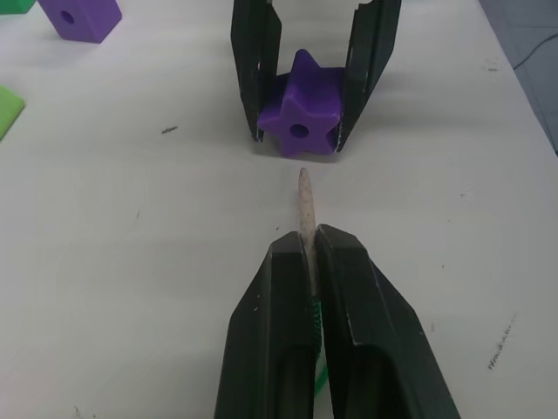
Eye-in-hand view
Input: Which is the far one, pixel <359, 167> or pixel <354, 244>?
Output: Pixel <359, 167>
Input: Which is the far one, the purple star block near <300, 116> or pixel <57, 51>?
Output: Pixel <57, 51>
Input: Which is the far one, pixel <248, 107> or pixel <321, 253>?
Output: Pixel <248, 107>
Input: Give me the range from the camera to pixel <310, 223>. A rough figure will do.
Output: 11 cm
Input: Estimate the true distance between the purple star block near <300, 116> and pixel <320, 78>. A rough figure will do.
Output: 2 cm
